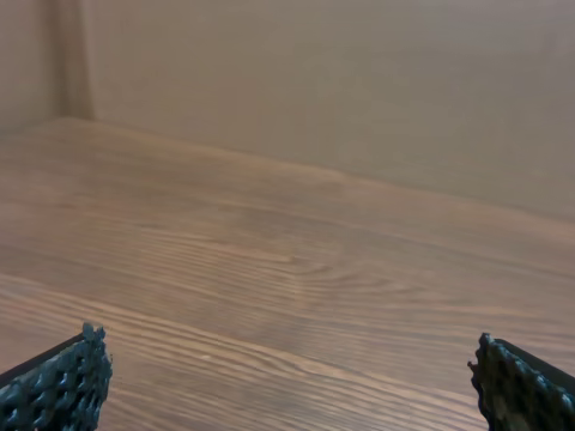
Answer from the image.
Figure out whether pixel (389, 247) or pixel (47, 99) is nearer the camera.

Pixel (389, 247)

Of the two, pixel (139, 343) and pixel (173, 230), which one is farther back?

Pixel (173, 230)

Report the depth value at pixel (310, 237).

~17.6 inches

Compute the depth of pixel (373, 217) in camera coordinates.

~20.0 inches

